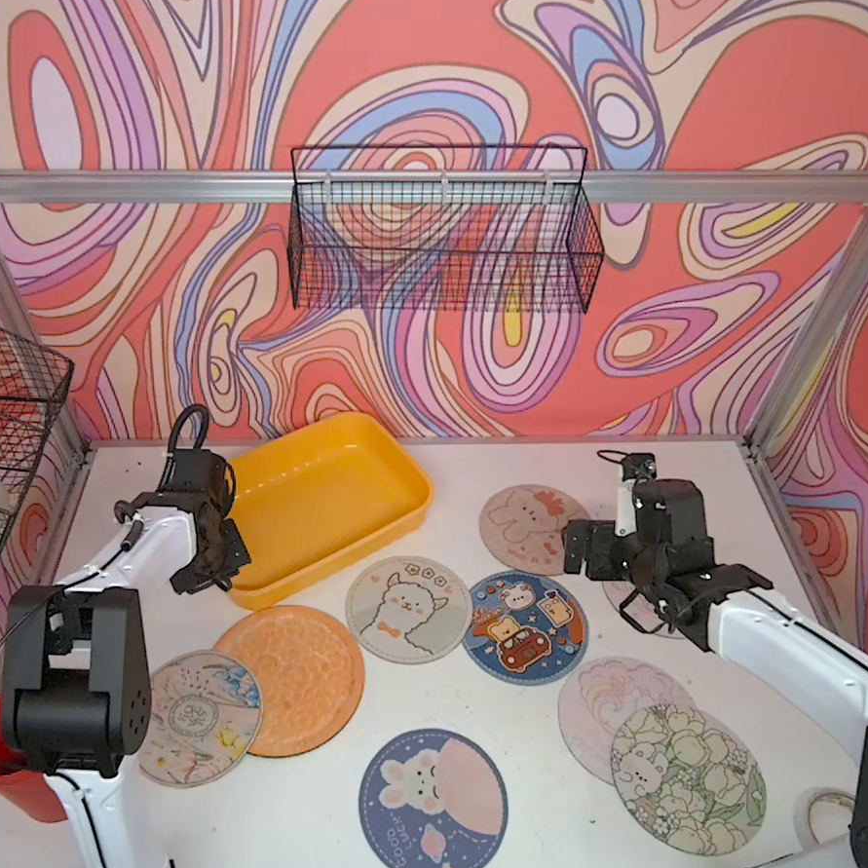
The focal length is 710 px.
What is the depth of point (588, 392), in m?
1.201
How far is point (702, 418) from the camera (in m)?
1.251
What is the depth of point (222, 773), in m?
0.873
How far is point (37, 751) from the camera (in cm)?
52.8
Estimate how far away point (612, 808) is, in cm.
85.1
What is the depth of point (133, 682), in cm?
53.8
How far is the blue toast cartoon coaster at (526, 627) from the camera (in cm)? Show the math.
Edges: (463, 627), (589, 627)
Real size ≈ 17.9 cm
Apparent size = 589 − 463 = 126 px
Distance = focal length × real size / apparent size = 710 × 17.9 / 126 = 100.9 cm
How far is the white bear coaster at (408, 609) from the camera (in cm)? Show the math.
Edges: (344, 609), (471, 609)
Real size ≈ 18.2 cm
Apparent size = 471 − 344 = 127 px
Distance = focal length × real size / apparent size = 710 × 18.2 / 127 = 101.7 cm
